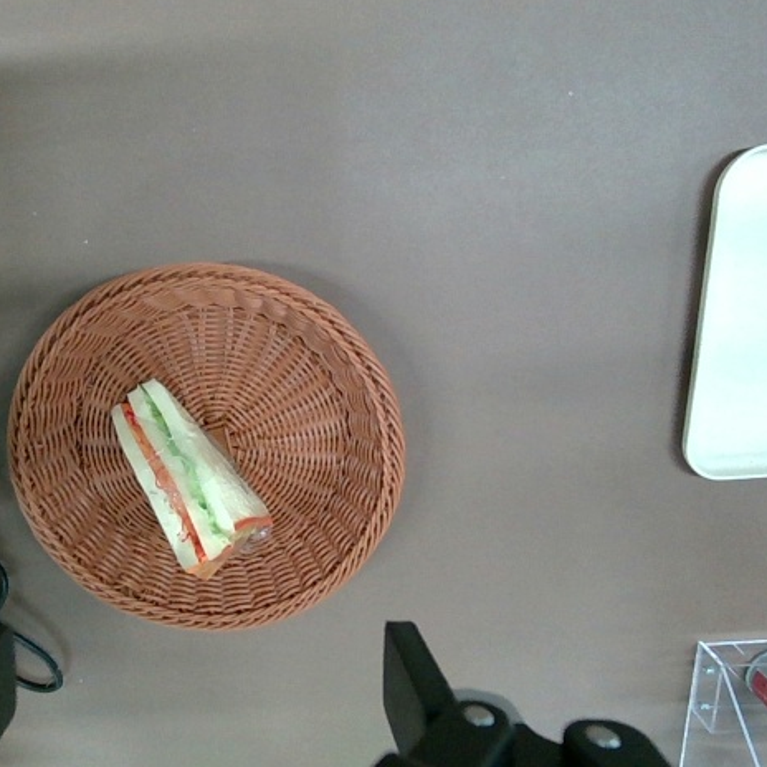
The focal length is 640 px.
Edge to edge, the basket spans 0.291 m.
The sandwich is at a depth of 0.431 m.
